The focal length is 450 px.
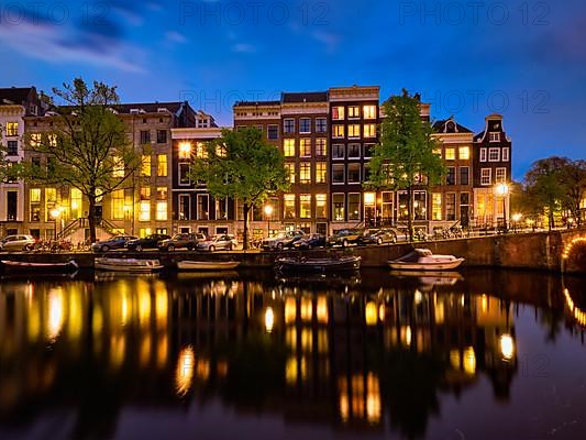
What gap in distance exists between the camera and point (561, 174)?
211 ft

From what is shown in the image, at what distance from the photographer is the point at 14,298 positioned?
2702 cm

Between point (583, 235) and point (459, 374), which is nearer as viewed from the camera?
point (459, 374)

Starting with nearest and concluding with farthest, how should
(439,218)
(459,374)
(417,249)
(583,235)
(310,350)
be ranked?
(459,374) → (310,350) → (583,235) → (417,249) → (439,218)

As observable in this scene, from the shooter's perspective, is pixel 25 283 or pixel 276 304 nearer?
pixel 276 304

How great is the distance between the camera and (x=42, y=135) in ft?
155

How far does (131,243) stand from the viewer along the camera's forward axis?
43662 millimetres

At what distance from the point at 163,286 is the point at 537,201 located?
2089 inches

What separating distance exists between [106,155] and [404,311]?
116 ft

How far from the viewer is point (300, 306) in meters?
24.1

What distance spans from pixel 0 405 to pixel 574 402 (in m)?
14.5

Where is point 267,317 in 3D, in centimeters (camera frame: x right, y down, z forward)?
(-121, 466, 2136)

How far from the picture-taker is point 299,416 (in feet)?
34.5

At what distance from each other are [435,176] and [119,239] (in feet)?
103

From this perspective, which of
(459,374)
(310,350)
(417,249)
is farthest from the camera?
(417,249)

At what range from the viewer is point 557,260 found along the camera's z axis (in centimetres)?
3472

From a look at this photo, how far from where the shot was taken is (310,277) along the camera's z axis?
36.0 meters

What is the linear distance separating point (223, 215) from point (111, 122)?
1876 cm

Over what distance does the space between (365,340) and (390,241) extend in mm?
27216

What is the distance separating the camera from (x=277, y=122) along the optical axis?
59.2 metres

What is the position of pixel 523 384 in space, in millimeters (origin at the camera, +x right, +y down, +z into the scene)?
(6564, 4674, 12786)

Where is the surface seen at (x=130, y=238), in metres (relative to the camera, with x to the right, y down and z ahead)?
(-16.44, 1.83, 44.87)

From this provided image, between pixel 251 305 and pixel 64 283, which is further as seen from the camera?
pixel 64 283
